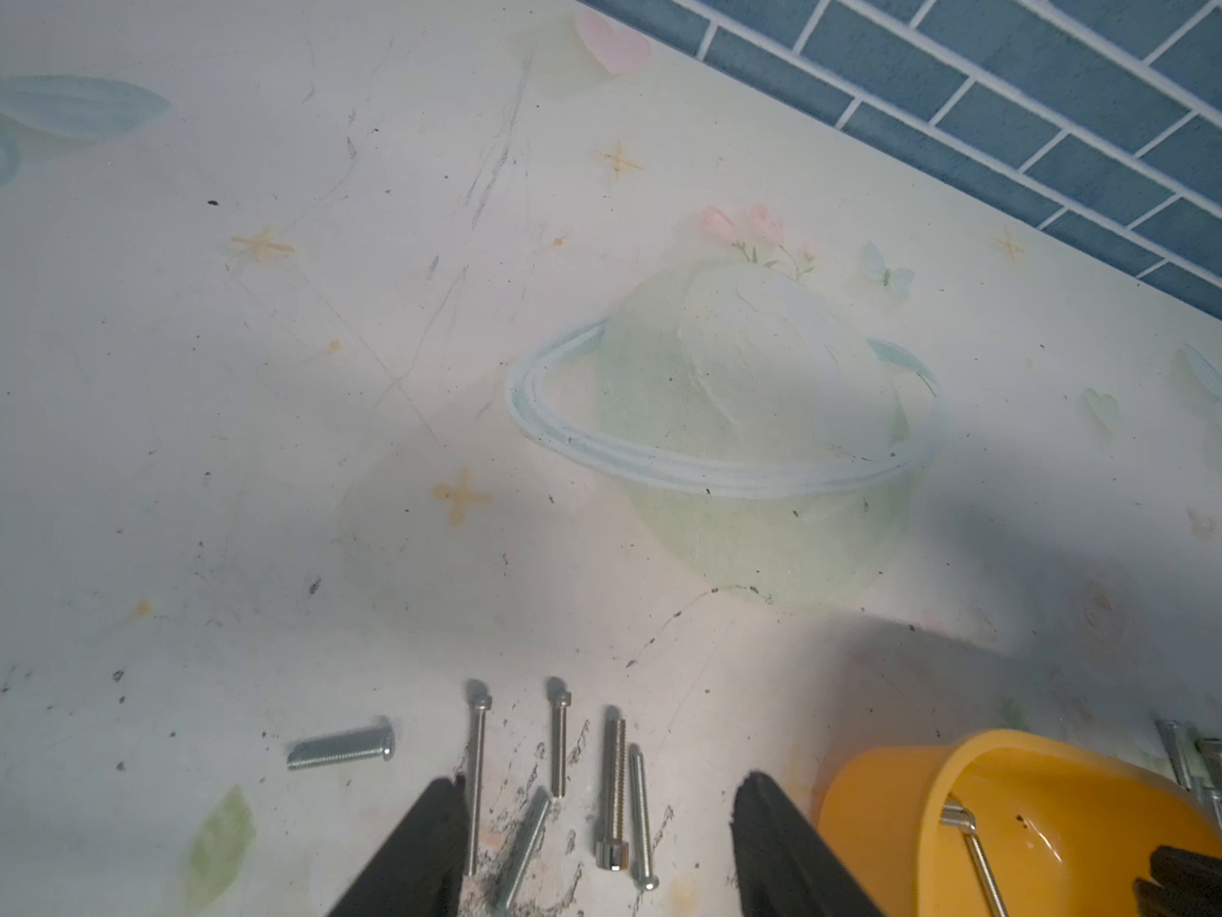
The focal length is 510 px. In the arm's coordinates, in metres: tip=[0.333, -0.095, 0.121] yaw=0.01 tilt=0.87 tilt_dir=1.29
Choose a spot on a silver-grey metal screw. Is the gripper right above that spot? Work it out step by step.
Silver-grey metal screw: pixel (480, 701)
Going straight down, the gripper lands at: (505, 736)
Gap right in the picture ≈ -0.010 m
Gap up in the picture ≈ 0.011 m
Picture right, in the arm's axes = (cos(yaw), sin(yaw)) = (cos(0.01), sin(0.01)) = (1.000, 0.010)
Picture up, in the arm's axes = (-sin(yaw), cos(yaw)) = (-0.010, 1.000)
Move = gap right · picture right + gap up · picture up = -0.010 · (1.000, 0.010) + 0.011 · (-0.010, 1.000) = (-0.010, 0.011) m
Goal = tip + move = (0.333, -0.095) + (-0.010, 0.011) = (0.323, -0.084) m
Distance to move = √((-0.010)² + 0.011²) = 0.015 m
Lined up (within 0.02 m)? 0.015 < 0.02, so yes
